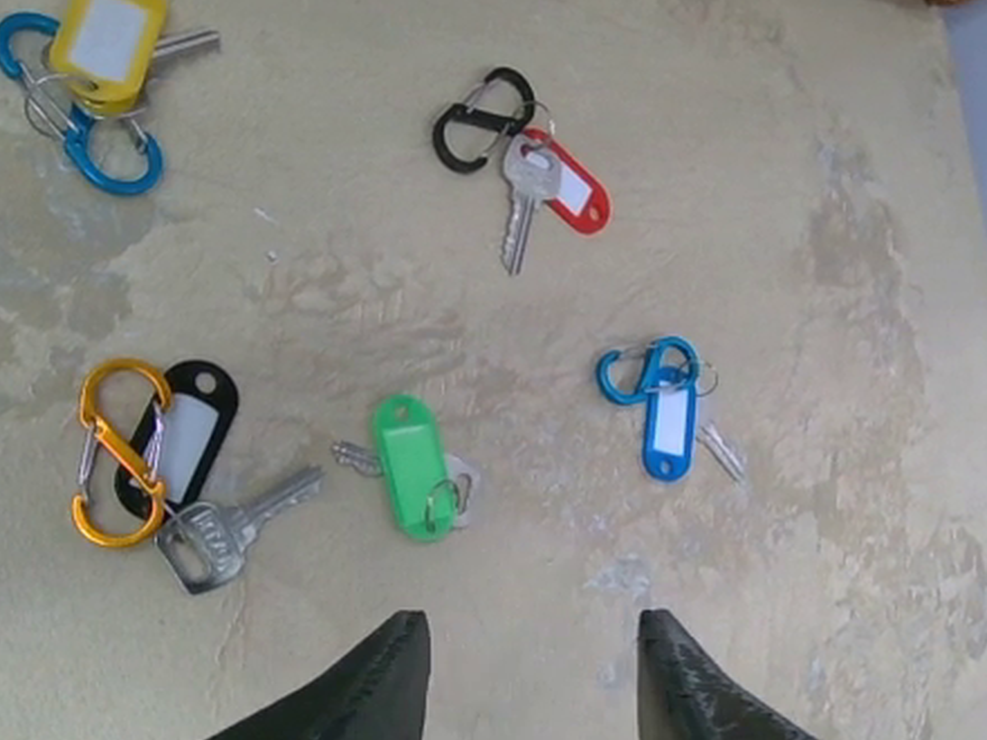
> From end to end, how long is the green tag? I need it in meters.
0.048
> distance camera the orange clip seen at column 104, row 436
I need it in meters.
0.230
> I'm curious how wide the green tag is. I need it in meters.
0.021
